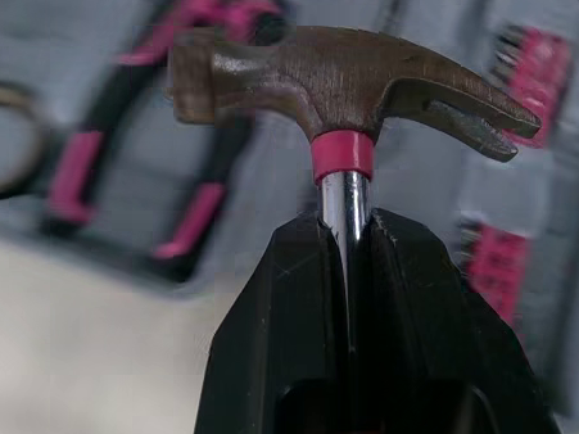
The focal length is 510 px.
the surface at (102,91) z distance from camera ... 0.173m.
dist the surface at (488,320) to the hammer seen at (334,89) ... 0.053m.
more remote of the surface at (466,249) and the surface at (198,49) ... The surface at (466,249).
